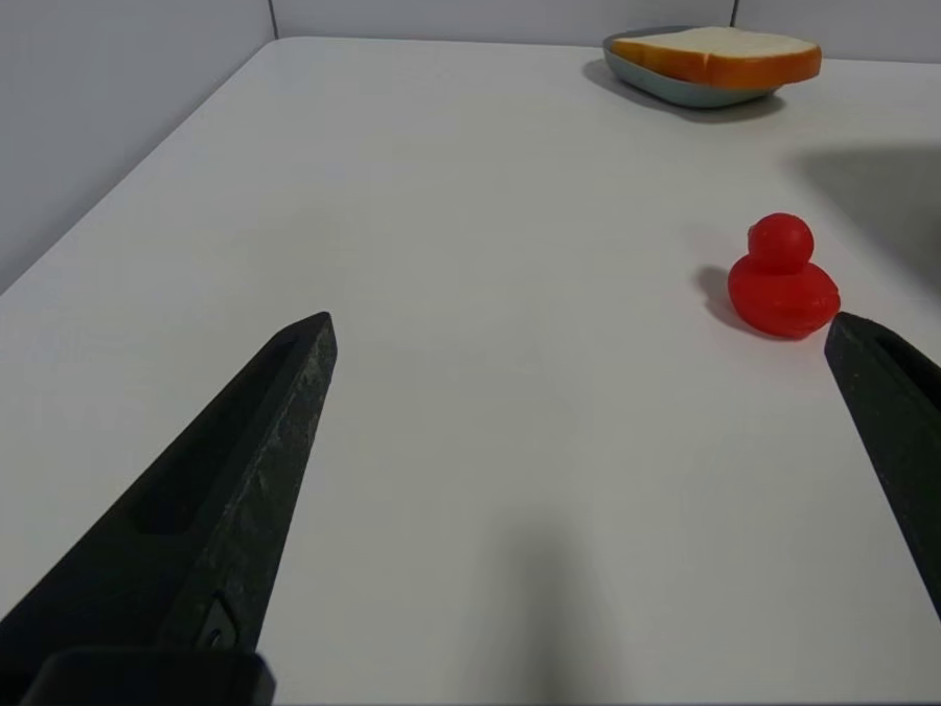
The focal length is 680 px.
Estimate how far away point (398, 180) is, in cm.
40.0
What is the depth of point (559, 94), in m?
0.501
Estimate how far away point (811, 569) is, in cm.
22.0
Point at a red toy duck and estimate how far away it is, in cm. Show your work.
Position in the image: (781, 277)
Endpoints: (751, 227), (803, 338)
Span in the image = sqrt((803 - 751)^2 + (338 - 227)^2) = 123 px
Physical span: about 5.4 cm
Distance = focal length * physical span / span in the image = 680 * 5.4 / 123 = 29.9 cm
